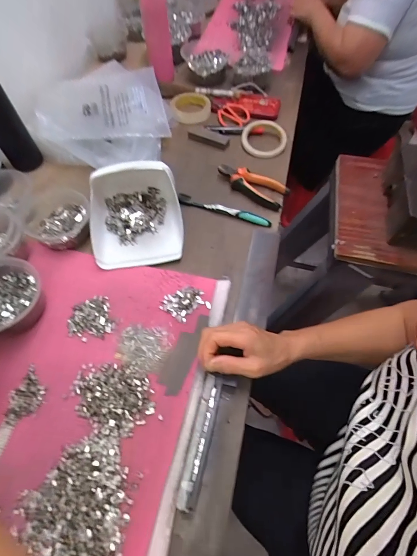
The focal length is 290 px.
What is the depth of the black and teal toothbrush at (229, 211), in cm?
55.6
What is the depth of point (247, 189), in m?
0.573
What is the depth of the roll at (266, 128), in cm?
65.7
